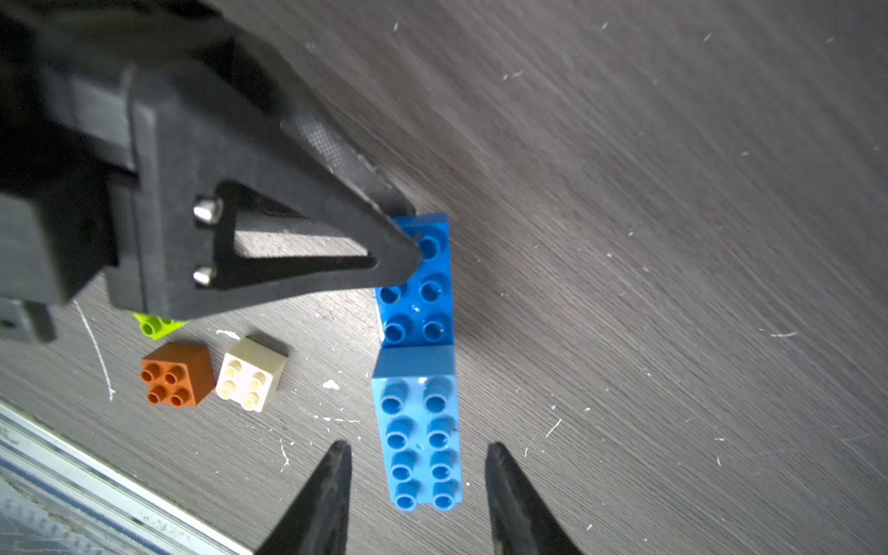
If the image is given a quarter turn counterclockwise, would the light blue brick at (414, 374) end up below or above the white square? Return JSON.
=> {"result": "above"}
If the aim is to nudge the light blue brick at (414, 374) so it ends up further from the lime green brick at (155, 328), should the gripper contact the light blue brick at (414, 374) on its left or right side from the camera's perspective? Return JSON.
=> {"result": "left"}
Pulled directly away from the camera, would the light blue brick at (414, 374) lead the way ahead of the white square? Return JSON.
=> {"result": "no"}
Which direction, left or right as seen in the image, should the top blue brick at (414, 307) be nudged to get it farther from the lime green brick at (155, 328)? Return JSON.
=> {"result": "right"}
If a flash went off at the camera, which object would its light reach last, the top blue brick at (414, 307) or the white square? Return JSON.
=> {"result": "the white square"}
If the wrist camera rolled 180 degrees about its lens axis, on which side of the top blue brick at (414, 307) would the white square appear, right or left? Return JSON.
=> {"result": "right"}
